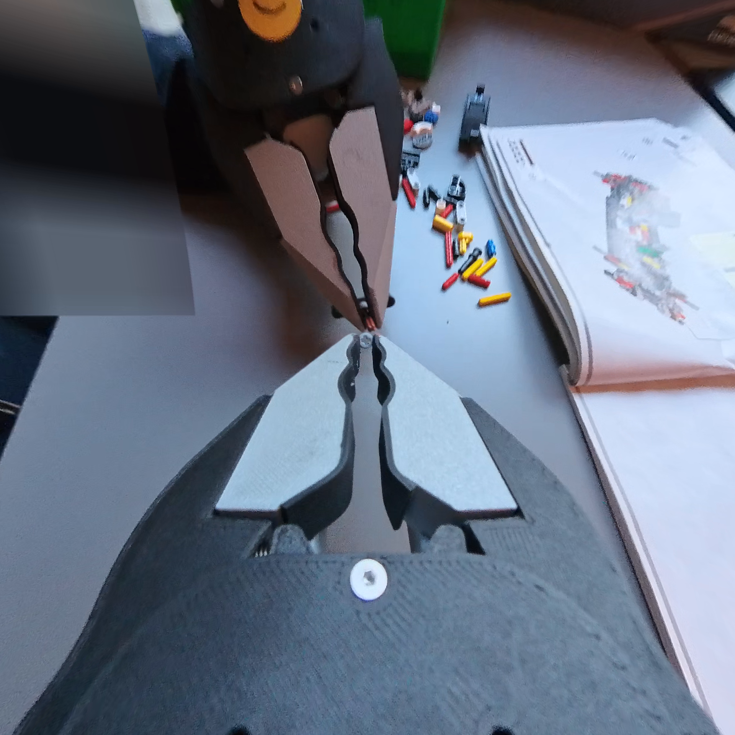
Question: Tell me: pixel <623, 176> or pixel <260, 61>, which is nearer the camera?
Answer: Pixel <260, 61>

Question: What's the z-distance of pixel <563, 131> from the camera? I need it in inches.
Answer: Roughly 12 inches

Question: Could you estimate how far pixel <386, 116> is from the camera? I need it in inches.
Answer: Roughly 6 inches

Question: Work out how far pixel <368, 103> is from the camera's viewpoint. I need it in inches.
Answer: Roughly 6 inches

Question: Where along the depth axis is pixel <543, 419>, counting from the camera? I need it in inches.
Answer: Roughly 7 inches

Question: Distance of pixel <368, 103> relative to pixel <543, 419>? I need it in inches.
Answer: Roughly 7 inches

